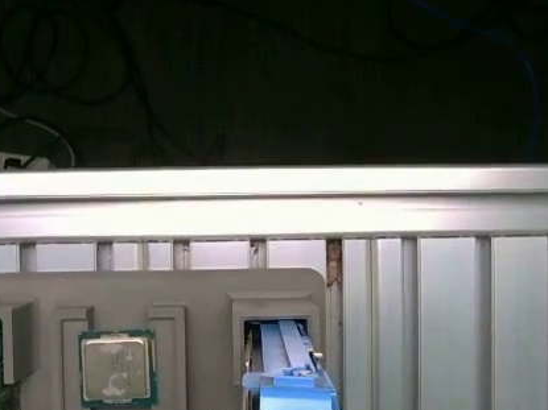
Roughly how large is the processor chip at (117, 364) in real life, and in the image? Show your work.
Real size ~ 3.7 cm
Edges: (116, 332), (119, 406)
Apparent size = sqrt((119 - 116)**2 + (406 - 332)**2) = 74 px
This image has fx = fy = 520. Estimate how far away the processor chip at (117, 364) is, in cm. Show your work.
Distance from the camera = focal length * real size / apparent size = 520 * 3.7 / 74 = 26.0 cm
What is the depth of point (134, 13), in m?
1.097
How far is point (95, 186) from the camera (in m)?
0.270
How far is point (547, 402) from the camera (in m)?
0.281
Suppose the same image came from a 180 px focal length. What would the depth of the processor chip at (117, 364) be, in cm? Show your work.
Distance from the camera = focal length * real size / apparent size = 180 * 3.7 / 74 = 9.0 cm
